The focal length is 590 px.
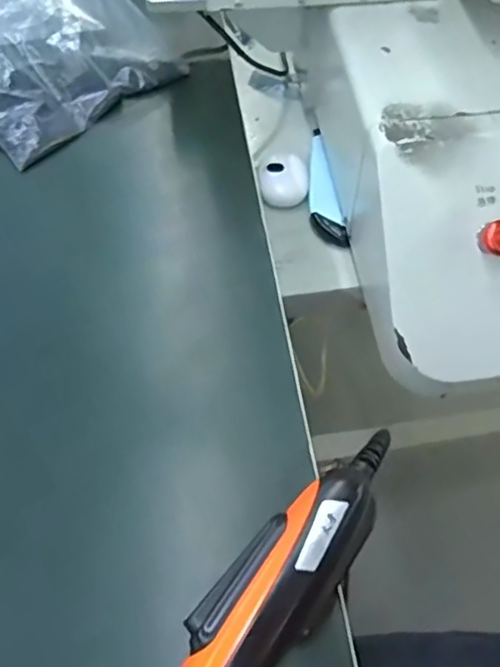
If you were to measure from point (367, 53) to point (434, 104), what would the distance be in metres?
0.07

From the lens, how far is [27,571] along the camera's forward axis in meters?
0.69

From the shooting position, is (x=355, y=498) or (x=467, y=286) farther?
(x=467, y=286)

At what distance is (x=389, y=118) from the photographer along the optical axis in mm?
381

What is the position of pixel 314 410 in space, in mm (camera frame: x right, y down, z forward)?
(113, 127, 1016)

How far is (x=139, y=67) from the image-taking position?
497 mm

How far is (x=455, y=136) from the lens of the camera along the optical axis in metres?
0.37

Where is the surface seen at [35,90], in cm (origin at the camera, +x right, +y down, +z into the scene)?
(-16.9, -19.4, 47.1)

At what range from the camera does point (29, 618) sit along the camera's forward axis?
66.4cm

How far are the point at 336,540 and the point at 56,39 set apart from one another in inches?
16.73

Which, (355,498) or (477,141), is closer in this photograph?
(355,498)

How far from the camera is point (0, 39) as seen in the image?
1.493 ft

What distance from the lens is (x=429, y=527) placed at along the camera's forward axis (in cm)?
104.0

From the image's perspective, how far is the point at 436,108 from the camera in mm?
383

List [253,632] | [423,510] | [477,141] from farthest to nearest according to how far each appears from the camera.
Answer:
[423,510] > [477,141] > [253,632]

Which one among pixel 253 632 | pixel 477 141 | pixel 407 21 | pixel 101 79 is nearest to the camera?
pixel 253 632

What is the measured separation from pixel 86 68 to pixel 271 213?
196 millimetres

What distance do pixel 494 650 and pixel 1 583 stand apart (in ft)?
1.60

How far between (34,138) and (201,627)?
36.7cm

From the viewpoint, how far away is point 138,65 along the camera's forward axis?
49.6 cm

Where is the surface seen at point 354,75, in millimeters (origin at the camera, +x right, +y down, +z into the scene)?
(77, -189, 409)

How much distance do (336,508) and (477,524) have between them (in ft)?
2.77
